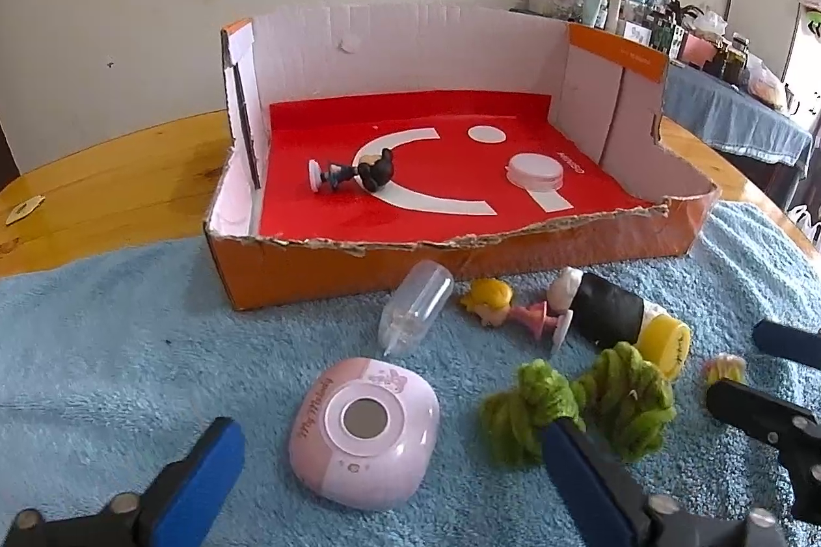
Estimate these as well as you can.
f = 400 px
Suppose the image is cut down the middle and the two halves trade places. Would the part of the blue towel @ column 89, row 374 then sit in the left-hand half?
no
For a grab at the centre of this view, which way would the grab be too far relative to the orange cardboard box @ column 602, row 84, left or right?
left
